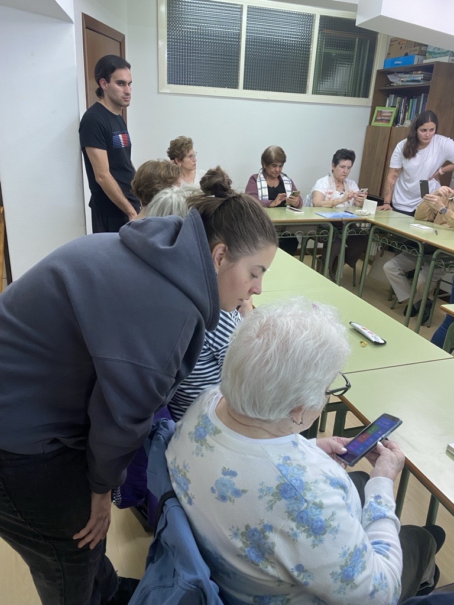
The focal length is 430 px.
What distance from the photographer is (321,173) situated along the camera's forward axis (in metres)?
5.29

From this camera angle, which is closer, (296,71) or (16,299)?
(16,299)

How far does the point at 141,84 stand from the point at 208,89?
68 centimetres

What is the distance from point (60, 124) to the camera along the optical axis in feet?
10.6

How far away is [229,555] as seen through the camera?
75cm

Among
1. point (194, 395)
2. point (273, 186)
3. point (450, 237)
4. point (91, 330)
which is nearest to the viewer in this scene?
point (91, 330)

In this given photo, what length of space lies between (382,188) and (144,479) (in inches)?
182

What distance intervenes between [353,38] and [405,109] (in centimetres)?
99

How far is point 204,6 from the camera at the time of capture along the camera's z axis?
4.26 m

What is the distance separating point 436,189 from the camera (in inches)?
163

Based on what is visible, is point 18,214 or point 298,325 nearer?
point 298,325

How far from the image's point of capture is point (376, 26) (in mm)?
3473

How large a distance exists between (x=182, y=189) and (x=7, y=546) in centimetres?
146

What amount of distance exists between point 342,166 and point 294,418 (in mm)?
3789

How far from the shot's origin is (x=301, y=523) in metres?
0.71

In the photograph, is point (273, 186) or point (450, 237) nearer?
point (450, 237)

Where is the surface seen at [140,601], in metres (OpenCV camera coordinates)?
(-0.14, 0.48, 0.69)

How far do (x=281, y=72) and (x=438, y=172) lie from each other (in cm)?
199

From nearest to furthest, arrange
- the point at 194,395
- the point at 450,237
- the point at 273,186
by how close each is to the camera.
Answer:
the point at 194,395, the point at 450,237, the point at 273,186

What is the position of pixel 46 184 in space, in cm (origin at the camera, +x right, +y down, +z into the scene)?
(-139, -91, 335)

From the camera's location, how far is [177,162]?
3.30 meters

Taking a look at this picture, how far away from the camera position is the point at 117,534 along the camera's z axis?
1657 millimetres

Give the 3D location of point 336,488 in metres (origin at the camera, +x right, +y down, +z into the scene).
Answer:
(0.19, 0.33, 0.77)
